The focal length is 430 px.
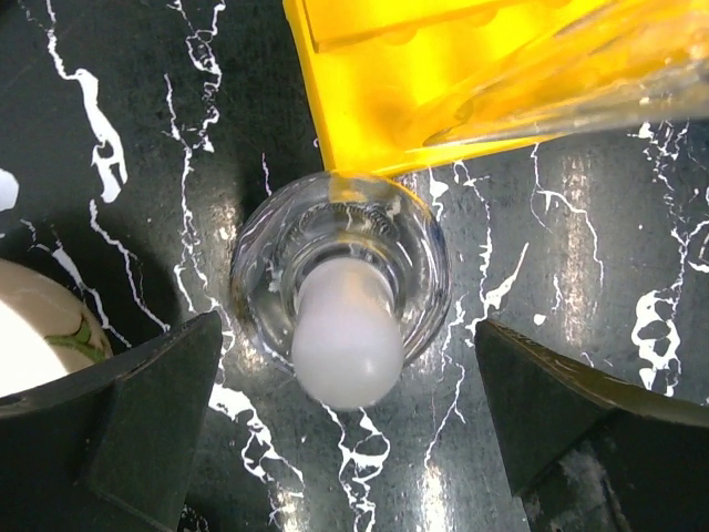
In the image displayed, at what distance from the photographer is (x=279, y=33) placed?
0.172 meters

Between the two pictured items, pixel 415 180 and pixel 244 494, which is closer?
pixel 415 180

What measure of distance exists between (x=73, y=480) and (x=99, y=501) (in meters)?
0.011

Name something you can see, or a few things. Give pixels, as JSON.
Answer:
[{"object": "small clear glass flask", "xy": [340, 294]}, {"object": "clear test tube", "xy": [575, 77]}]

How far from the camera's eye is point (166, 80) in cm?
17.4

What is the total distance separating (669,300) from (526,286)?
7.6 centimetres

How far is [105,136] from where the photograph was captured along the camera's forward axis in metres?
0.177

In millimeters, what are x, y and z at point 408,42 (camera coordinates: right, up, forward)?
(20, 87, 163)

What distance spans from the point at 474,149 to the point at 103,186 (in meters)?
0.159

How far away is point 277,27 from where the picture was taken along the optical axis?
0.172m

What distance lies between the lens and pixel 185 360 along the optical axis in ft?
0.376

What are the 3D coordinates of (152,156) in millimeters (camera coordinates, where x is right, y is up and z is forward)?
(-86, 48, 180)

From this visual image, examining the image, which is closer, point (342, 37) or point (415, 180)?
point (342, 37)

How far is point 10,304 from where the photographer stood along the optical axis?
0.130 meters

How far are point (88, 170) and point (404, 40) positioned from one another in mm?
140

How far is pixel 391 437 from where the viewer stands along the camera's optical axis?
0.723 feet

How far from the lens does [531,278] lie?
205 mm
